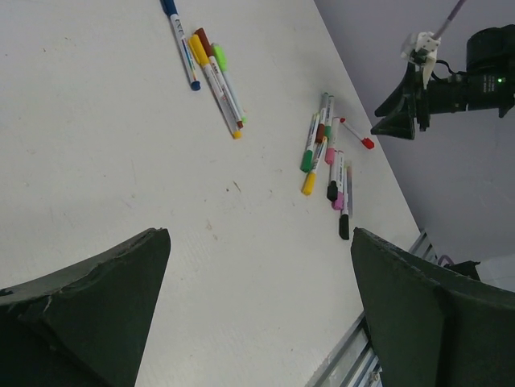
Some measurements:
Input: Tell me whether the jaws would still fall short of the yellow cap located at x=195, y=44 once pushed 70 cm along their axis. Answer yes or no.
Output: no
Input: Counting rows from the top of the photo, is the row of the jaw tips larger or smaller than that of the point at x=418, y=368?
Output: smaller
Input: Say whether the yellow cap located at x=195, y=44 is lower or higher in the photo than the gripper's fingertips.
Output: higher
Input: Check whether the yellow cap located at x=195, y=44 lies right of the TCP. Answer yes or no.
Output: no
